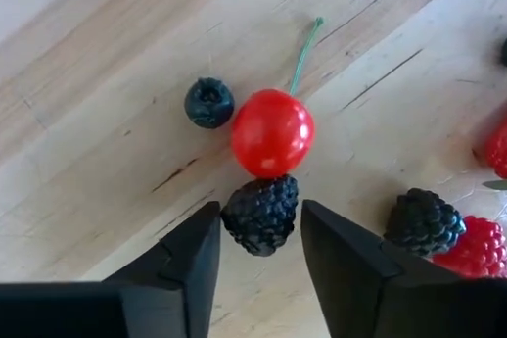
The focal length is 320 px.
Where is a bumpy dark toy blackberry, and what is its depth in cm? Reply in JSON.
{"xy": [260, 215], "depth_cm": 9.6}
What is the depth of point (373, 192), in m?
0.119
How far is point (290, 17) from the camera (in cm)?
10.4
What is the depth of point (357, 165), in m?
0.116
